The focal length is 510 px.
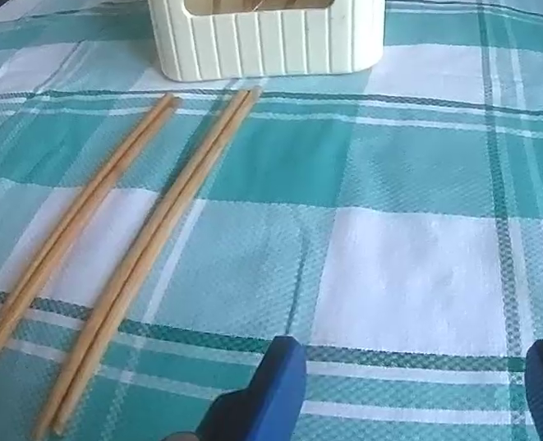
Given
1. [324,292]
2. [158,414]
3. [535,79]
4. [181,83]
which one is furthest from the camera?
[181,83]

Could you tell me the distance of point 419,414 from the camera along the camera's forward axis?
162 millimetres

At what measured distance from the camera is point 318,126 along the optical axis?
0.934ft

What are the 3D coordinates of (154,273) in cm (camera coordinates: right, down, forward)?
(-5.4, 2.3, 22.5)

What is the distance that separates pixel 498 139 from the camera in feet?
0.851

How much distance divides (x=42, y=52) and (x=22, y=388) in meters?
0.343

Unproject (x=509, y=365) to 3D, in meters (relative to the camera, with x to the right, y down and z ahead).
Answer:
(0.086, 0.055, 0.168)

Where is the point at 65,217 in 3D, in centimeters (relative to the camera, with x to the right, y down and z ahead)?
(-11.1, -0.1, 25.3)

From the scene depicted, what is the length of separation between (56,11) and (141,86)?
10.65 inches

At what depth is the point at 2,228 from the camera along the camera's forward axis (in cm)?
26.2

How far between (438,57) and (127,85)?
0.224 m

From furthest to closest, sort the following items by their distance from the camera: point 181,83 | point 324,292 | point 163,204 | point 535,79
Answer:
point 181,83
point 535,79
point 163,204
point 324,292

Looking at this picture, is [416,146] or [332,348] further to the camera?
[416,146]

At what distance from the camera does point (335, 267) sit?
214 millimetres

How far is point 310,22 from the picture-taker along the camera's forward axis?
301 millimetres

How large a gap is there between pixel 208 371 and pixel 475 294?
11.1 cm

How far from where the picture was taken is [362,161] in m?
0.260

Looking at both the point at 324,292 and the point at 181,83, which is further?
the point at 181,83

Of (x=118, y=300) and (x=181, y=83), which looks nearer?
(x=118, y=300)

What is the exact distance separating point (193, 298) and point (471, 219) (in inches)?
5.15

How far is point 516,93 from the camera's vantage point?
0.289 metres

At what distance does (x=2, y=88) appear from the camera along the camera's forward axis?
0.390 metres

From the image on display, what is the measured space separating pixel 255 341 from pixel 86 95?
24.7cm
